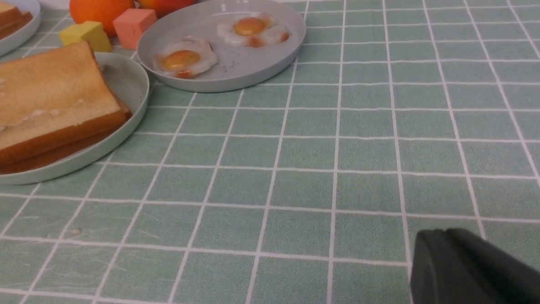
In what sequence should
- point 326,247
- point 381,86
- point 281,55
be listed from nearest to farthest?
1. point 326,247
2. point 381,86
3. point 281,55

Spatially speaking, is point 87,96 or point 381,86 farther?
point 381,86

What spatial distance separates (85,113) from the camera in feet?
1.143

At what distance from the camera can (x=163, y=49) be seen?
1.562ft

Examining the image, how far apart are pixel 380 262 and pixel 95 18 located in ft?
1.412

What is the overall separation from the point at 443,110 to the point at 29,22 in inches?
20.32

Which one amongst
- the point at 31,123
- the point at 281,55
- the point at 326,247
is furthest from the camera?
the point at 281,55

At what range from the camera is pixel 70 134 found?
1.132ft

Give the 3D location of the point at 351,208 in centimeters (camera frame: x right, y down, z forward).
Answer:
(5.8, 4.0, 28.9)

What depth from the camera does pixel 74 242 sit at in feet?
0.975

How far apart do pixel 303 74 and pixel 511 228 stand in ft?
0.783

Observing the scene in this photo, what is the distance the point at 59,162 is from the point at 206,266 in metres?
0.155

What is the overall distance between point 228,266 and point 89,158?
16.2 cm

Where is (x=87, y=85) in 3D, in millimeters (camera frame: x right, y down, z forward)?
(-159, -58, 369)

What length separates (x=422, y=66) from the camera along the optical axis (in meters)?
0.410

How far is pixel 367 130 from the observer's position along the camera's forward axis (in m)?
0.348

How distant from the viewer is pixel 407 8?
19.86 inches

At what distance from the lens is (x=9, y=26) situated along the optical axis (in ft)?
1.785

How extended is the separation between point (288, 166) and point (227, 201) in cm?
5.7

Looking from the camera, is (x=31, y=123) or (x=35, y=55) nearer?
(x=31, y=123)

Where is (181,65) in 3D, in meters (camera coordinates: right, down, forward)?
(-0.093, -0.090, 0.440)

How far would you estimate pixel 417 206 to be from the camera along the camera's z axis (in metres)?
0.284

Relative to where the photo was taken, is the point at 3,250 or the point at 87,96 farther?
the point at 87,96
